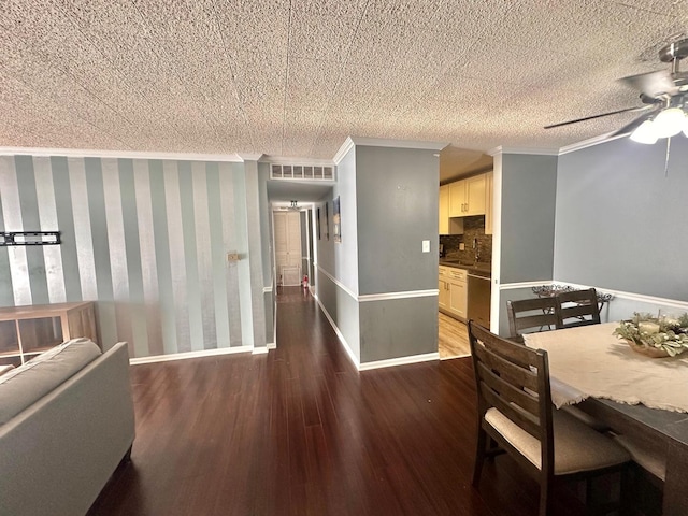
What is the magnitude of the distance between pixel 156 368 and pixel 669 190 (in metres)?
5.17

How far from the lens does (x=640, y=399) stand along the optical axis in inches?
42.5

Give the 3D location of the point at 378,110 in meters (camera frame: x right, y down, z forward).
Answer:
(0.27, -1.12, 2.10)

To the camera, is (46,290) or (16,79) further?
(46,290)

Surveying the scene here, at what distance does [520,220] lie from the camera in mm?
3271

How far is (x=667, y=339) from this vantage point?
4.43 feet

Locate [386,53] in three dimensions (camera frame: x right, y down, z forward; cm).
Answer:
(22, -106, 143)

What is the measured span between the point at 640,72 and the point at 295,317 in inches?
183

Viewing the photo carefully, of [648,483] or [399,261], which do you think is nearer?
[648,483]

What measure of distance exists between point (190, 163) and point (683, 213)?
4.67 metres

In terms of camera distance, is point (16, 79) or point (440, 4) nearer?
point (440, 4)

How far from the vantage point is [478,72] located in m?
1.62

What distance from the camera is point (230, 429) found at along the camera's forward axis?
2.02 m

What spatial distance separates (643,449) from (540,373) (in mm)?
654

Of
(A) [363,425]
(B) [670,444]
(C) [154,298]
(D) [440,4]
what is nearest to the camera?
(B) [670,444]

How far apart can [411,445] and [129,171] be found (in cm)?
374

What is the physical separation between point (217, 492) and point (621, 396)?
199 centimetres

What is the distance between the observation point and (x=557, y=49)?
4.71 ft

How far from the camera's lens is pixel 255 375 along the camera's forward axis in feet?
9.25

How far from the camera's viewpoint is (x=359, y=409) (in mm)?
2240

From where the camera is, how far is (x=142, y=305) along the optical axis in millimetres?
3154

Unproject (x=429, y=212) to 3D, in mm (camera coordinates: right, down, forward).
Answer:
(919, -491, 2969)

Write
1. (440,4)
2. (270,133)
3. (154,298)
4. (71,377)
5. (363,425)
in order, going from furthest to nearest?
(154,298)
(270,133)
(363,425)
(71,377)
(440,4)
